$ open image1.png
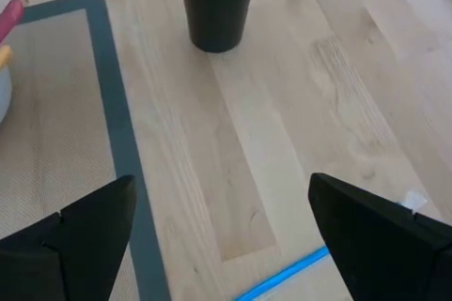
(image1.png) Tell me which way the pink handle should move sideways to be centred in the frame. right
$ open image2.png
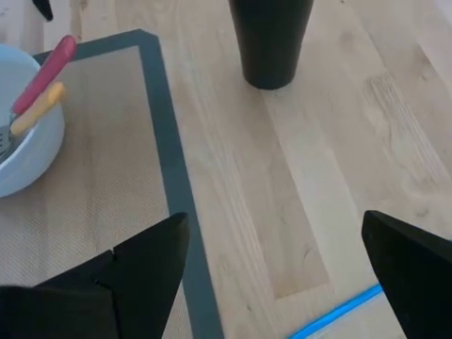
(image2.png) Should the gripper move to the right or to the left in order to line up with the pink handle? left
